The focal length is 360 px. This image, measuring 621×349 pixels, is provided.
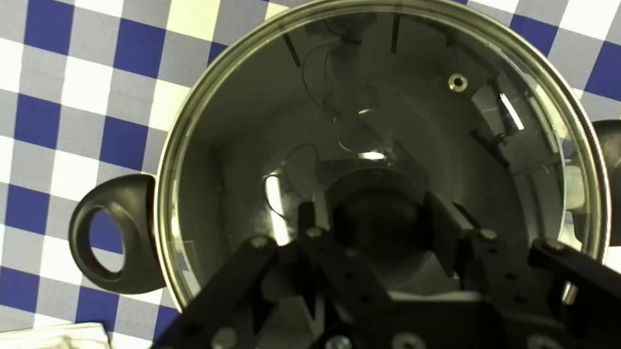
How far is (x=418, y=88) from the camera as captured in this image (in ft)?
0.651

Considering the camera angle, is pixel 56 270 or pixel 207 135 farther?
pixel 56 270

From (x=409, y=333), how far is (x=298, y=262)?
0.050 metres

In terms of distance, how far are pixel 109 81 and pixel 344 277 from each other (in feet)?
1.011

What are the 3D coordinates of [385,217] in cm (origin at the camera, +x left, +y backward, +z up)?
(-3.2, -15.0, -1.8)

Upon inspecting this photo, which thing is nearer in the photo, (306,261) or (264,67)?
(306,261)

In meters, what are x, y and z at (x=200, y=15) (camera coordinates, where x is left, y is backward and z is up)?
(0.093, -0.303, 0.136)

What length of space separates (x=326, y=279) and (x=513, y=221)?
0.475ft

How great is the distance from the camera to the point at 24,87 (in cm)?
31.8

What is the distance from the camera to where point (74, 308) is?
35.6 cm

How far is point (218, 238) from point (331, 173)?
0.078 metres

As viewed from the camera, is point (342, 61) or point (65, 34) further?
point (65, 34)

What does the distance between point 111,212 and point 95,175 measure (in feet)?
0.427

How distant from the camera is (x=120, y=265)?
1.141 ft

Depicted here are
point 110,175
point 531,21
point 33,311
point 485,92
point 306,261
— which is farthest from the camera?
point 33,311

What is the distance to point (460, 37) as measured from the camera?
0.628 ft

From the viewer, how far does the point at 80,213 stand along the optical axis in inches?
8.80

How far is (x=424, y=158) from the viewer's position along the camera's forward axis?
0.201m

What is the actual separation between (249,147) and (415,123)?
97 millimetres

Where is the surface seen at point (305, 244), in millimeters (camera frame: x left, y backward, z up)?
(2, -120, -23)

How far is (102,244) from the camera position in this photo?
345mm

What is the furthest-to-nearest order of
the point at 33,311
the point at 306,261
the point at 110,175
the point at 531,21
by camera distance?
1. the point at 33,311
2. the point at 110,175
3. the point at 531,21
4. the point at 306,261

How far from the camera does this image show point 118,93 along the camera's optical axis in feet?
1.039
